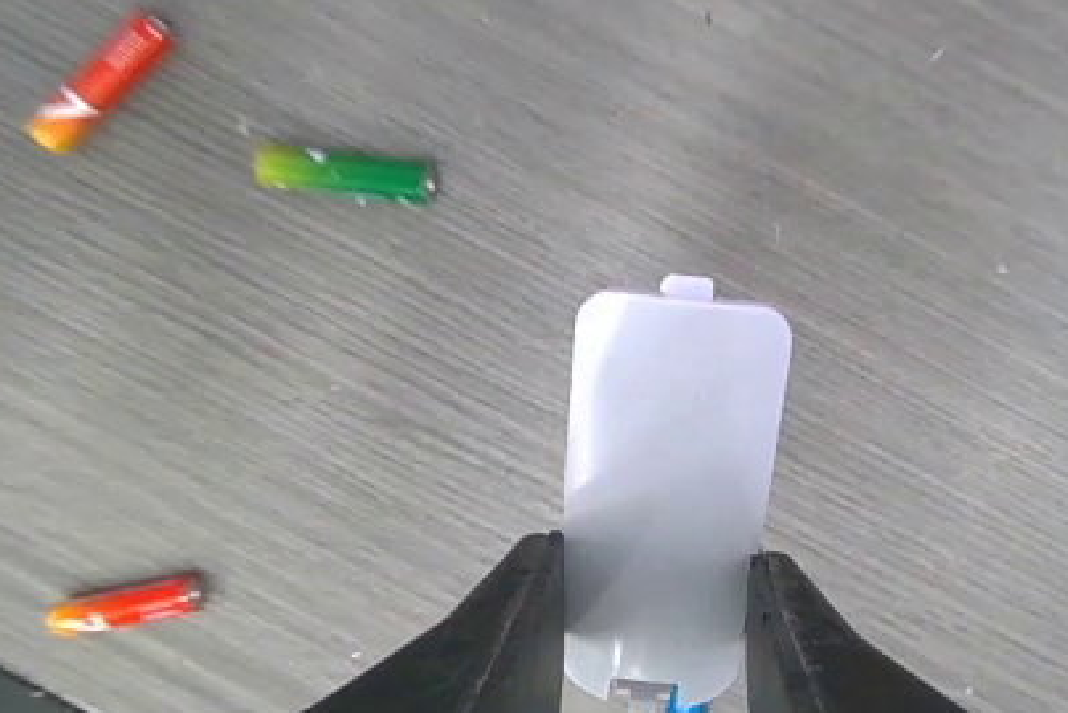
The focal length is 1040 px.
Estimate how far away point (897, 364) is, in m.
0.26
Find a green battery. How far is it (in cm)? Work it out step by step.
Pixel: (361, 176)
Edge pixels: (254, 164), (436, 183)
Apparent size = √((436 - 254)² + (183 - 164)²) = 183 px
Real size ≈ 4.5 cm
Depth = focal length × real size / apparent size = 1040 × 4.5 / 183 = 25.6 cm
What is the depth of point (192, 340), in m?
0.27
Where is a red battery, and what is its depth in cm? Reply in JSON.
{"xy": [136, 46], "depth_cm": 24.7}
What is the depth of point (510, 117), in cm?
25.3
